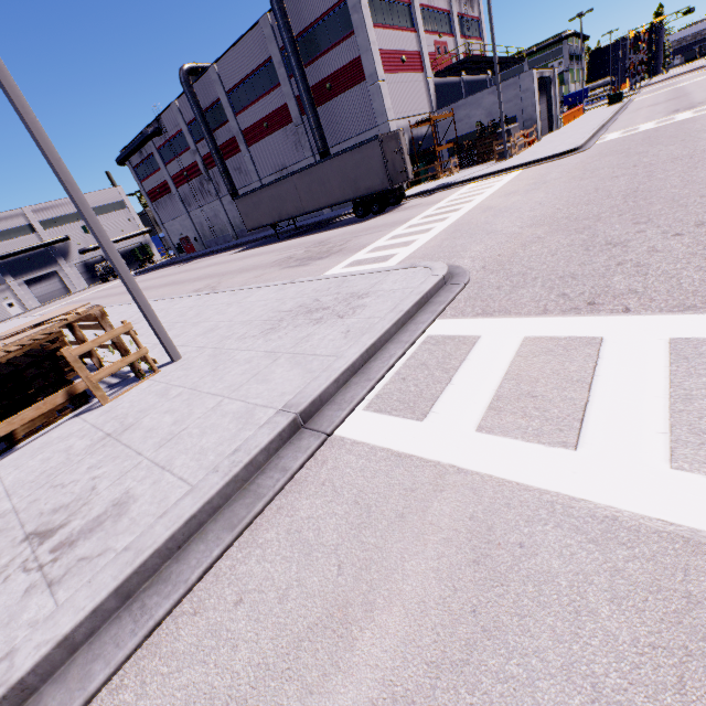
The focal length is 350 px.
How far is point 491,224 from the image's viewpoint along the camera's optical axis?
10.4 metres

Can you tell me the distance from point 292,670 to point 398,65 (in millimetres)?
34904

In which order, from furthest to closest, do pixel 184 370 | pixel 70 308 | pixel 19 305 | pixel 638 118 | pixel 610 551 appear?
pixel 19 305 → pixel 638 118 → pixel 70 308 → pixel 184 370 → pixel 610 551

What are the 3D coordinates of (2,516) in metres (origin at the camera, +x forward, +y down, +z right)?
(4.25, 1.97, -4.22)

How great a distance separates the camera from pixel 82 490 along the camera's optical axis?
421 cm

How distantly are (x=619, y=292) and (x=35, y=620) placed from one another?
704 cm

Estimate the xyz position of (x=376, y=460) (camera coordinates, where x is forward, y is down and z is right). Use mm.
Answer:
(3477, 1059, 234)

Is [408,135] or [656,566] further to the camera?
[408,135]

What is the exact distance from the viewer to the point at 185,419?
196 inches

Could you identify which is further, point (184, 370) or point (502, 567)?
point (184, 370)

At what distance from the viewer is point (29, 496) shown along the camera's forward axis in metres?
4.46

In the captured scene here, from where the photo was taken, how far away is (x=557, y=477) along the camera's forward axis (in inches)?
107

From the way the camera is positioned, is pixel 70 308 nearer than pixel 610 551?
No

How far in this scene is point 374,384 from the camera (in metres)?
4.64

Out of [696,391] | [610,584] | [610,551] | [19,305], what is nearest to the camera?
[610,584]

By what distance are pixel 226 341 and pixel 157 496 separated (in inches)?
174

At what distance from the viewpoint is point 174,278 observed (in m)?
27.5

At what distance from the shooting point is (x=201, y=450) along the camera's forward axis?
13.6 feet

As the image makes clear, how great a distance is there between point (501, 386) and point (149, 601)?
3.77 m

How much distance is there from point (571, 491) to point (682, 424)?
3.62 feet

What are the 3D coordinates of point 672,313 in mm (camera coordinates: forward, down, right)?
(4020, -446, 3636)

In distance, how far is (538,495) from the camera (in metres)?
2.63

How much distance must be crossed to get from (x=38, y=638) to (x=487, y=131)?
1460 inches
